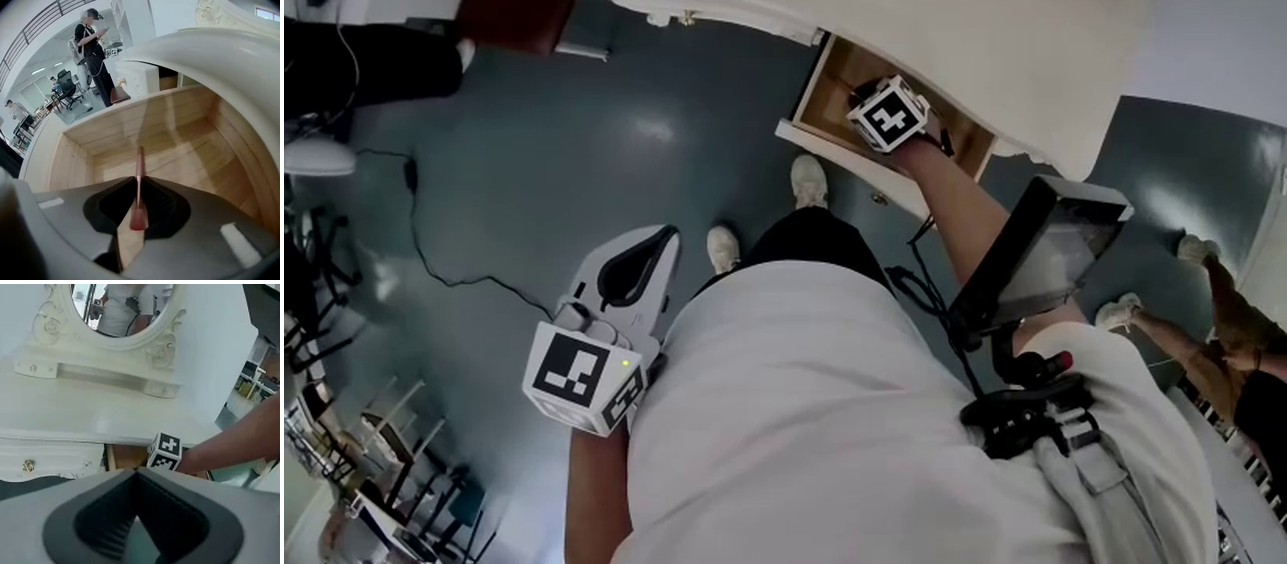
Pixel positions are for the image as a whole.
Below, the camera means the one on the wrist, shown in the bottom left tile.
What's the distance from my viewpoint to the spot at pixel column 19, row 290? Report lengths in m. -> 0.445
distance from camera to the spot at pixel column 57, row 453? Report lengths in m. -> 0.438
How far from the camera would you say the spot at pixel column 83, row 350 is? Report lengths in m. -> 0.651
